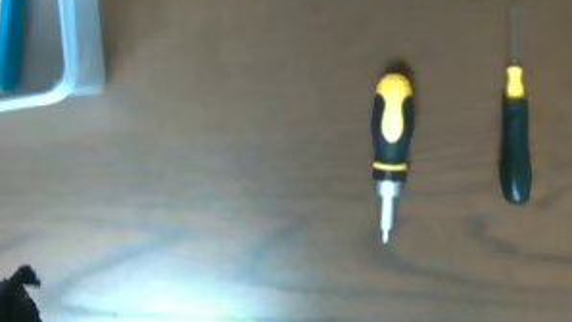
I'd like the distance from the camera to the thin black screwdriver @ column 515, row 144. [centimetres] Approx. 43.8 centimetres
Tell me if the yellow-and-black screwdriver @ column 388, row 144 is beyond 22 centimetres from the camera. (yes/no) Yes
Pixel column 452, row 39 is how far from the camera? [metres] Approx. 0.454 metres
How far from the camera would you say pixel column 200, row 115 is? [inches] Approx. 18.2 inches
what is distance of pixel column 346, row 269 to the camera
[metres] Approx. 0.462 metres
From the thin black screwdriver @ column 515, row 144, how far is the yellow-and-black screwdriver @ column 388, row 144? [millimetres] Approx. 94 millimetres
